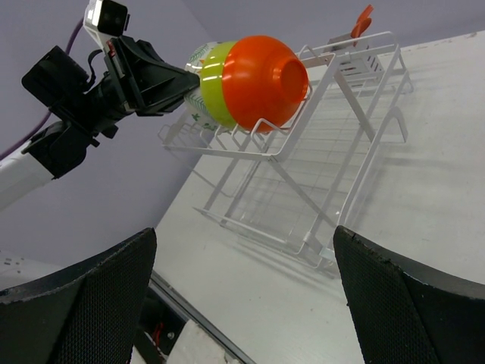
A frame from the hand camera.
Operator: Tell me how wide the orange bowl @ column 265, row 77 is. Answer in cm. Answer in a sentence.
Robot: The width across the orange bowl @ column 265, row 77 works out to 9.5 cm.
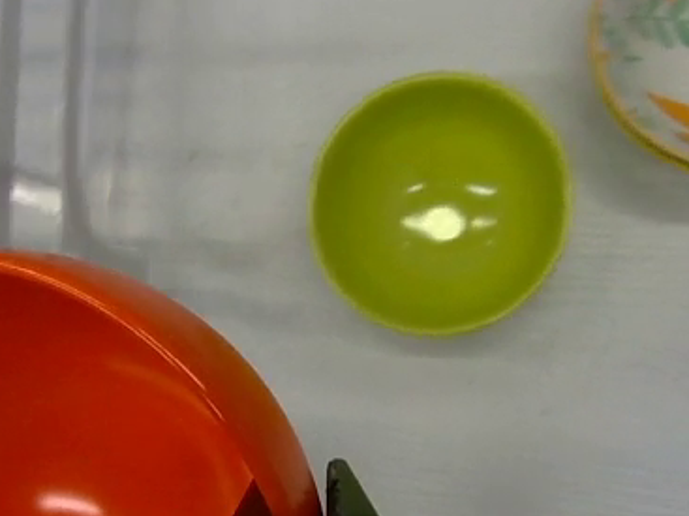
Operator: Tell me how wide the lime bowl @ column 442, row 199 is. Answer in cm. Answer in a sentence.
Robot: The width across the lime bowl @ column 442, row 199 works out to 10.8 cm.
